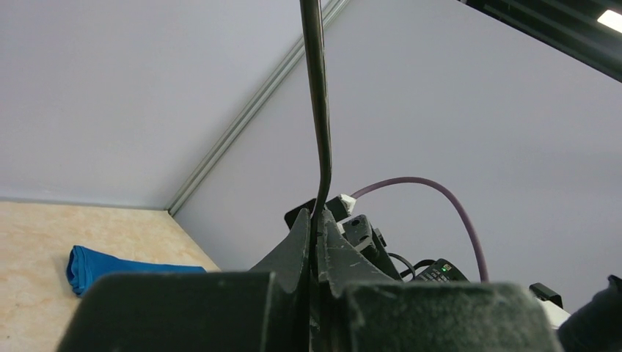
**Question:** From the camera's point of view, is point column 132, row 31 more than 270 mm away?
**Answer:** Yes.

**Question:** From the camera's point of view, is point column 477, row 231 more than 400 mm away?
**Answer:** Yes.

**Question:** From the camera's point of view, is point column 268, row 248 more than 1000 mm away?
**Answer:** No.

